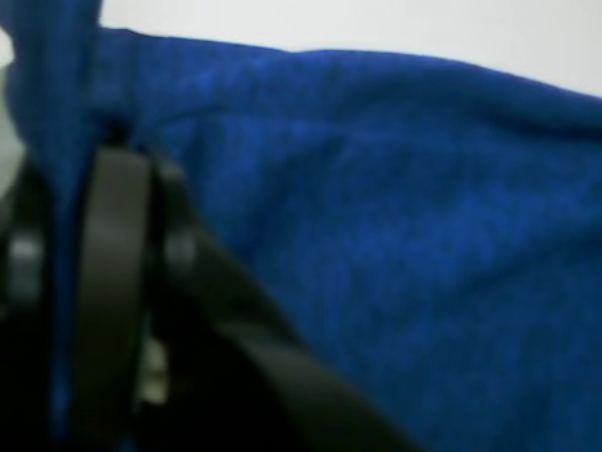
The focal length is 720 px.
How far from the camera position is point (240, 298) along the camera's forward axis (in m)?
0.09

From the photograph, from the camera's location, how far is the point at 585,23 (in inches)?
8.16

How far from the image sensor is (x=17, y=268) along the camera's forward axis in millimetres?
87

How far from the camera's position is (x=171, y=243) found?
98mm

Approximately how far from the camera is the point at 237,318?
0.09 metres
